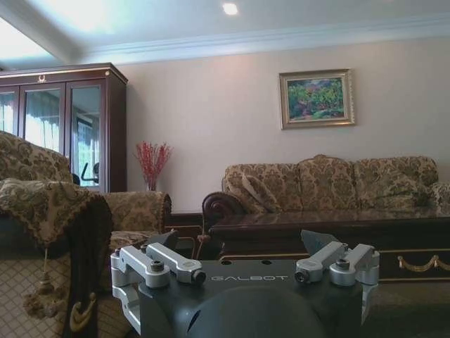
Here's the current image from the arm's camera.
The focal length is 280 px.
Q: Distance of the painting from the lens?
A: Looking through the camera, the painting is about 2.93 m away.
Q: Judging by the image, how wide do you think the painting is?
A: Side to side, the width of the painting is about 0.75 m.
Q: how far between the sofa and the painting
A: Measured point to point, the sofa and the painting are 0.99 m apart.
